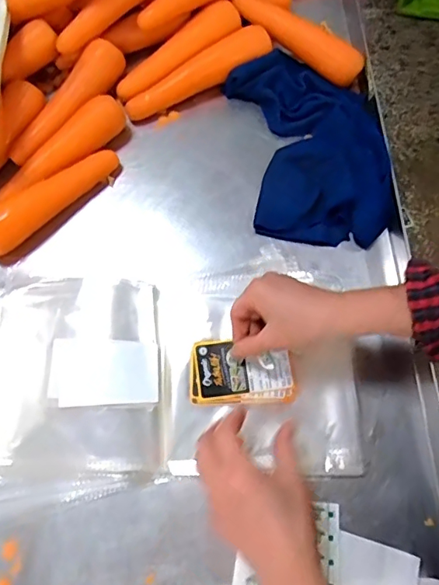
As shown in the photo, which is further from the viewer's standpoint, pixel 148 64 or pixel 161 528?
pixel 148 64

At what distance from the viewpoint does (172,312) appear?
1.780ft

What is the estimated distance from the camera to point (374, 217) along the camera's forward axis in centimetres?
58.6

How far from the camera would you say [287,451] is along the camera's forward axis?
1.379 ft

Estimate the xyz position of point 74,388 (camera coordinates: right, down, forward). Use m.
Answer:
(-0.144, 0.095, 0.495)

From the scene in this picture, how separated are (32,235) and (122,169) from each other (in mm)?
139

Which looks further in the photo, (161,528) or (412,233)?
(412,233)

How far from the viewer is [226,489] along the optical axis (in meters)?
0.389

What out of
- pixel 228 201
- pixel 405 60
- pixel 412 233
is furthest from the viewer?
pixel 405 60

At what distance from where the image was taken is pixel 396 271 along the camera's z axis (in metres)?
0.580

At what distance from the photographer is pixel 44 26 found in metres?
0.613

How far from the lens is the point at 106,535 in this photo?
49.2 cm

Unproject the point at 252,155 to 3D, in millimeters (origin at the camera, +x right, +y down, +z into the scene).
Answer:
(41, -172, 624)

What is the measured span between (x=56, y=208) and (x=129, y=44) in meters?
0.258

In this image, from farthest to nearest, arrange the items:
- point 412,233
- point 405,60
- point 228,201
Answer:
point 405,60
point 412,233
point 228,201

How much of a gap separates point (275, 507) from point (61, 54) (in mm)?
580

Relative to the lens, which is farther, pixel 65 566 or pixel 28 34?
pixel 28 34

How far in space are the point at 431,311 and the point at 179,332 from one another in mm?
253

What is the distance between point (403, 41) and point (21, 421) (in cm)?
225.2

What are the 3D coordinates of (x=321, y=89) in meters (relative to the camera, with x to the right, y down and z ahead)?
(0.128, -0.256, 0.628)

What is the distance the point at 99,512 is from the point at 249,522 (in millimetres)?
193

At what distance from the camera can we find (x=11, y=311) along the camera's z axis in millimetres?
546

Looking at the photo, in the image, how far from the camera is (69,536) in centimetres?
49.1
